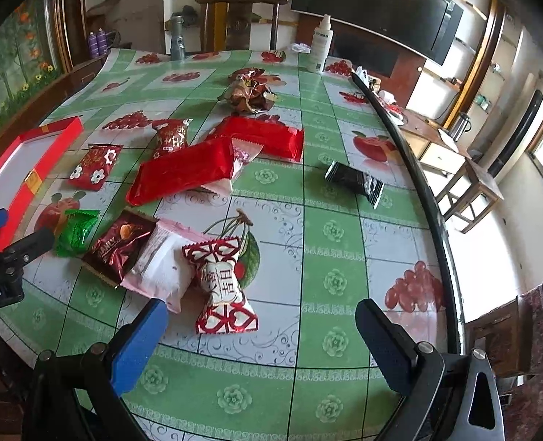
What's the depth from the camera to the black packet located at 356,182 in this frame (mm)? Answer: ~217 mm
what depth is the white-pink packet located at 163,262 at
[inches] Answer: ~5.8 in
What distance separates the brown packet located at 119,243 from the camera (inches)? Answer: ~5.9 in
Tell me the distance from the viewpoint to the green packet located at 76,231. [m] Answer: ~0.147 m
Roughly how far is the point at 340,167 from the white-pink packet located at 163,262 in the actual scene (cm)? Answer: ~20.1 cm
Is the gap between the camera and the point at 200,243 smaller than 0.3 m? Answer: yes
